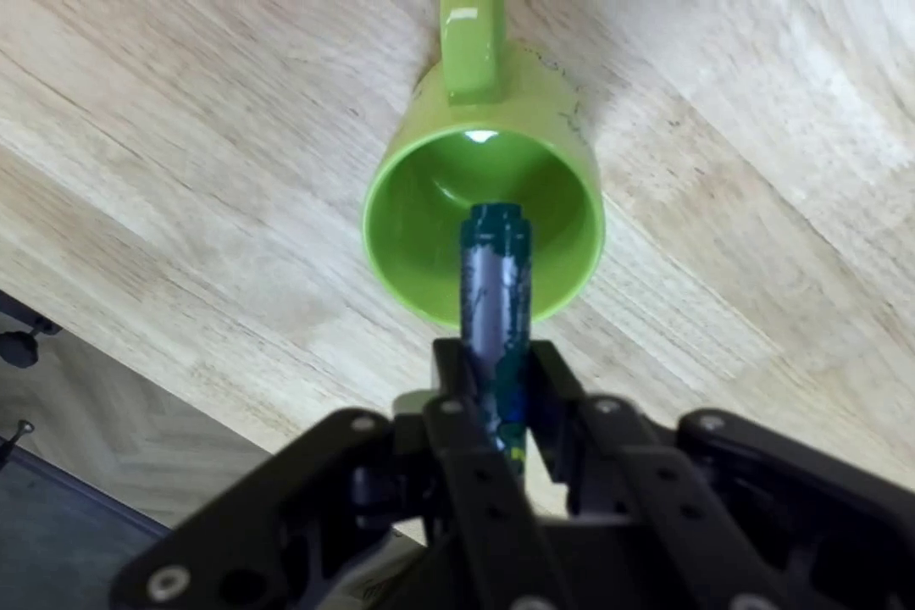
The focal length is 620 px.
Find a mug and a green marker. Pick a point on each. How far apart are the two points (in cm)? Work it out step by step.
Mug: pixel (515, 158), depth ≈ 29.3 cm
Green marker: pixel (496, 234), depth ≈ 15.9 cm
Gap in the image plane ≈ 6.2 cm
Depth gap = 29.3 − 15.9 = 13.4 cm
Straight-line distance = √(gap in the image plane² + depth gap²) = √(6.2² + 13.4²) = 14.8 cm
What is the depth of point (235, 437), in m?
1.674
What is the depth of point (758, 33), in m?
0.246
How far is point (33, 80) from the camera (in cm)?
32.4
